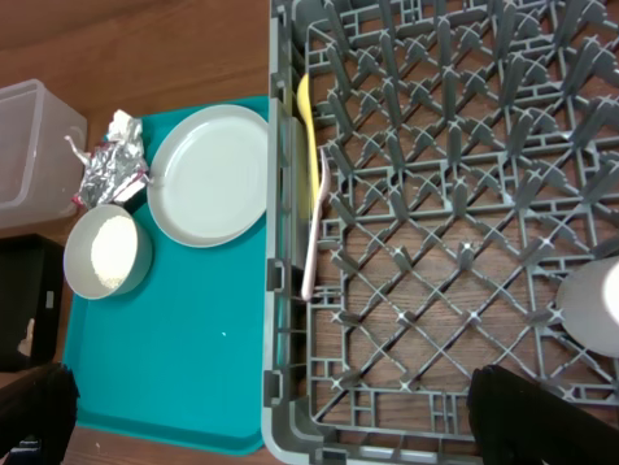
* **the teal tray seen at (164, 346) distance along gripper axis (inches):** 13.1
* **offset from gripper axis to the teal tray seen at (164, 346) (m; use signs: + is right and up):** -0.132, -0.266
